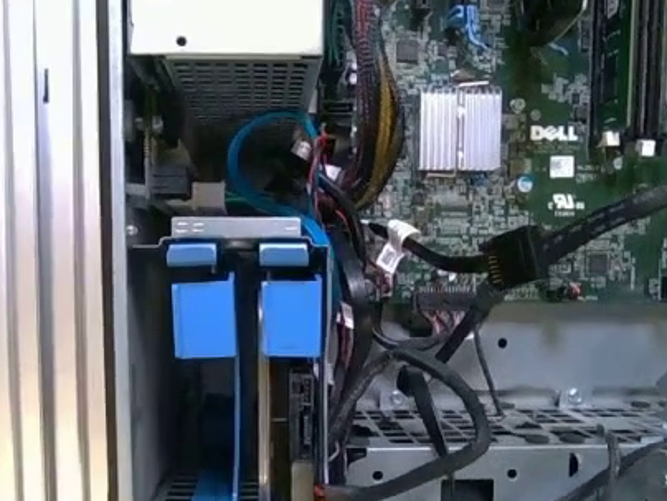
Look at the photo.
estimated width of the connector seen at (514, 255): 0.6 inches
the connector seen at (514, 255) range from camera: 6.4 inches
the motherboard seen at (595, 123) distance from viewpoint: 13.7 inches
